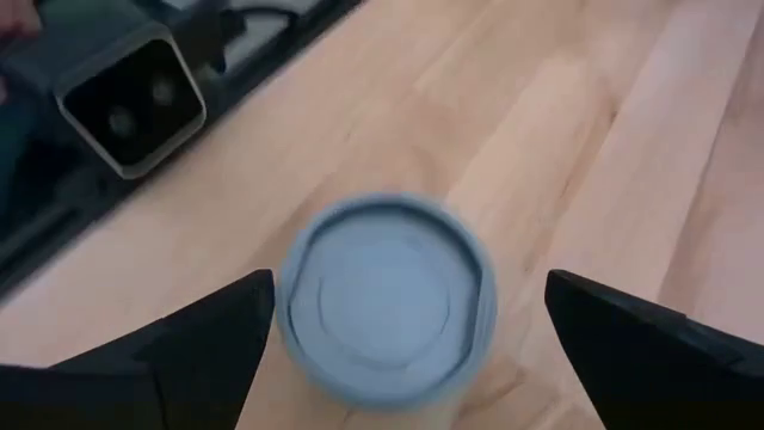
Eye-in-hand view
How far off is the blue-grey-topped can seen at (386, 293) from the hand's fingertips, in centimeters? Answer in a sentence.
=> The blue-grey-topped can seen at (386, 293) sits 1.0 centimeters from the gripper's fingertips.
